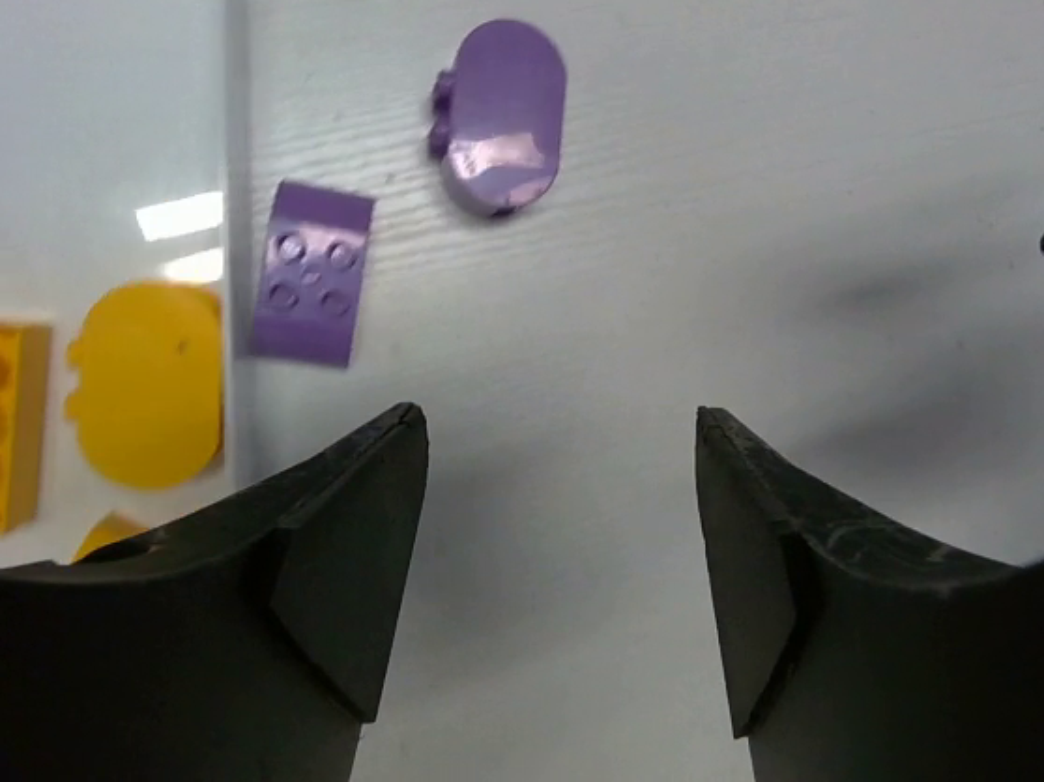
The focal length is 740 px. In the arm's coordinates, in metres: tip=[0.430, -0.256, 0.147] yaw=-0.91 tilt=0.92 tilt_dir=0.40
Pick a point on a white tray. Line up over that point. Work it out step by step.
White tray: at (122, 32)
Where the gripper would land: (461, 383)
Gap right in the image ≈ -0.112 m
Gap up in the image ≈ 0.117 m
Image right, in the arm's axes = (cos(yaw), sin(yaw)) = (cos(-0.91), sin(-0.91)) = (0.614, -0.790)
Image up, in the arm's axes = (-sin(yaw), cos(yaw)) = (0.790, 0.614)
Move = gap right × image right + gap up × image up = -0.112 × (0.614, -0.790) + 0.117 × (0.790, 0.614) = (0.024, 0.160) m
Target = tip + move = (0.430, -0.256) + (0.024, 0.160) = (0.454, -0.096) m
Length of the move = √(0.024² + 0.160²) = 0.162 m
Lined up to begin with (within 0.02 m)? 0.162 ≥ 0.02, so no
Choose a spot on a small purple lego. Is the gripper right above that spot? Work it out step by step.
Small purple lego: at (319, 229)
Where the gripper would land: (461, 383)
Gap right in the image ≈ -0.050 m
Gap up in the image ≈ 0.053 m
Image right, in the arm's axes = (cos(yaw), sin(yaw)) = (cos(-0.91), sin(-0.91)) = (0.614, -0.790)
Image up, in the arm's axes = (-sin(yaw), cos(yaw)) = (0.790, 0.614)
Move = gap right × image right + gap up × image up = -0.050 × (0.614, -0.790) + 0.053 × (0.790, 0.614) = (0.011, 0.072) m
Target = tip + move = (0.430, -0.256) + (0.011, 0.072) = (0.441, -0.184) m
Length of the move = √(0.011² + 0.072²) = 0.073 m
Lined up (within 0.02 m)? 0.073 ≥ 0.02, so no
